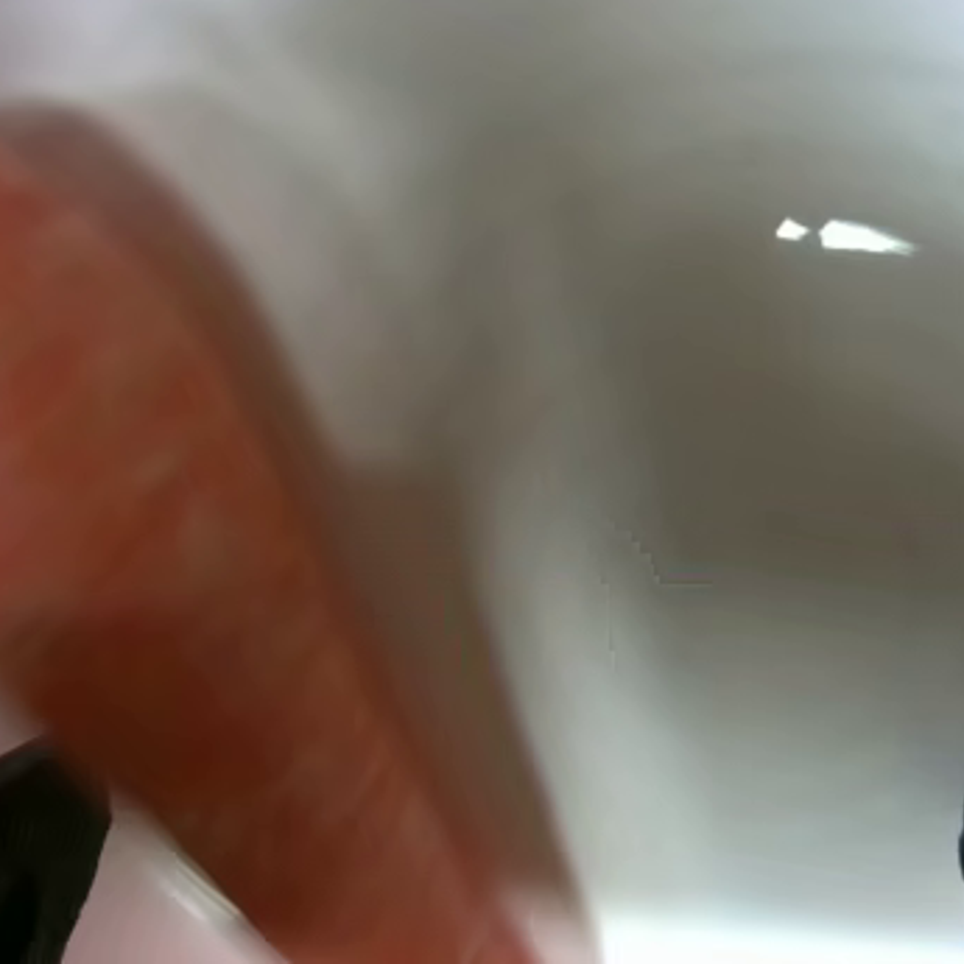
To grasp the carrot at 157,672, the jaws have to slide left.
